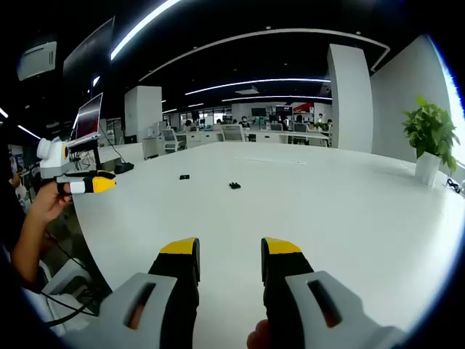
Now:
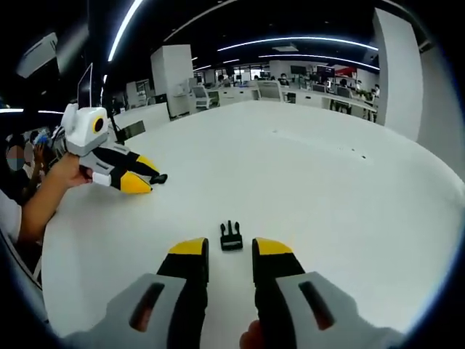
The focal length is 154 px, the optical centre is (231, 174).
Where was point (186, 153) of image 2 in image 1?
[192, 169]
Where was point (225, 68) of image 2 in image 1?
[190, 112]
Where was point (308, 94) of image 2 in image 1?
[267, 134]
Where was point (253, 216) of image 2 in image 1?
[241, 183]
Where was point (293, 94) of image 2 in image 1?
[254, 135]
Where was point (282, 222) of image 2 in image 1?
[254, 183]
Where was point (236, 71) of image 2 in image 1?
[200, 115]
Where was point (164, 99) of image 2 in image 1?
[134, 141]
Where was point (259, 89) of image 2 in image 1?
[223, 132]
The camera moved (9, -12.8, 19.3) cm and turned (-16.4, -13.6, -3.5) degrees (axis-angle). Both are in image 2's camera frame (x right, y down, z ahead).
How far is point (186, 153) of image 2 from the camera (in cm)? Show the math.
Same point in image 1: (192, 169)
Lens distortion: small
Corrected for the turn = (192, 169) rotated by (16.4, 13.6, 3.5) degrees = (230, 123)
Shift in x = 230 - 186 = 44 px
Pixels from centre = 230 - 231 = -1 px
Depth = (focal length · move right - pixels from centre · move ahead) / shift = (154 · 9 - (-1) · 19.3) / 44 = (1386 - (-19.3)) / 44 = 1405.3 / 44 = 31.9 cm
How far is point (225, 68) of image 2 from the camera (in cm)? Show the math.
Same point in image 1: (190, 112)
Lens distortion: too large to triangulate
Estimated depth ≈ 473.4 cm
